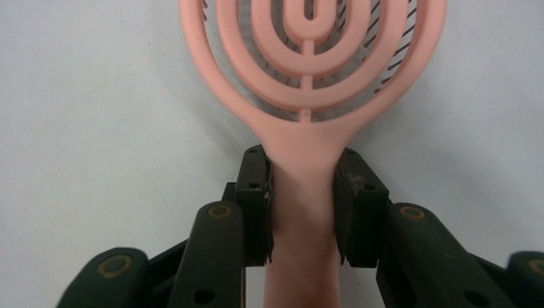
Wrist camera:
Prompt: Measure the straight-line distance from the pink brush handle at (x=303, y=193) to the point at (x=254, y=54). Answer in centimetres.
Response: 4.4 cm

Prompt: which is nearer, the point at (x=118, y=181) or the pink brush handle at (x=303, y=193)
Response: the pink brush handle at (x=303, y=193)

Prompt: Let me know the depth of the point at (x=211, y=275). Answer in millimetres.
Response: 46 mm

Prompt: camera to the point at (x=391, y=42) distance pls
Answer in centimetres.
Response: 6.7 cm

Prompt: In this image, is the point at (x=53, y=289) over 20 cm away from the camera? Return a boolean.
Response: false

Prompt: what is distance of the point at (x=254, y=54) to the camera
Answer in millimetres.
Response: 85 mm

